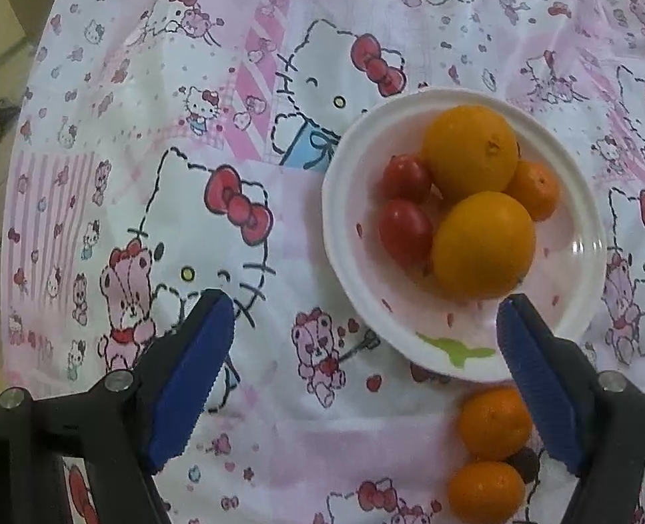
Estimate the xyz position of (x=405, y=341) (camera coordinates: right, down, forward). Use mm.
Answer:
(43, 43, 211)

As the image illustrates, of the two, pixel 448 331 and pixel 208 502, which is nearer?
pixel 208 502

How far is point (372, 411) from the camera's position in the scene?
217 millimetres

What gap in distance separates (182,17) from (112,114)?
0.09 m

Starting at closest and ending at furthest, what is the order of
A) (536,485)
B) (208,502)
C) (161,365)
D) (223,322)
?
(161,365)
(223,322)
(208,502)
(536,485)

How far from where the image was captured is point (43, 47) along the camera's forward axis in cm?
21.8

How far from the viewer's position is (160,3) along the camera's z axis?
0.810 ft

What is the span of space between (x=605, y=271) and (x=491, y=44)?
0.692ft

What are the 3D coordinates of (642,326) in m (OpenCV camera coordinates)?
(0.235, 0.061, 0.238)

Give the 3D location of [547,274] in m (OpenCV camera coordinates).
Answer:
(0.153, 0.013, 0.253)

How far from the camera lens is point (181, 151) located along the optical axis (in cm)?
21.5

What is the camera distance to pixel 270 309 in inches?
8.49

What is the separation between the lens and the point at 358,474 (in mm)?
206

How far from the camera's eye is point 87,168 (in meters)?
0.23

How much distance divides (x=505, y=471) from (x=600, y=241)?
16.8cm

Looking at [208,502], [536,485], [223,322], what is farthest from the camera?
[536,485]

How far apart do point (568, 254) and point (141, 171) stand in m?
0.28

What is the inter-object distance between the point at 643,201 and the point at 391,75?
23.4 centimetres

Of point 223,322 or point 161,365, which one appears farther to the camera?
point 223,322

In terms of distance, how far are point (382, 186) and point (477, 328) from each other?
10.7 centimetres

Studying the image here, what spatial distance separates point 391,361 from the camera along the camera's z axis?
22.6 centimetres

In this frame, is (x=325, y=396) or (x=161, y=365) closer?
(x=161, y=365)

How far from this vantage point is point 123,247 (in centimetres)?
20.8
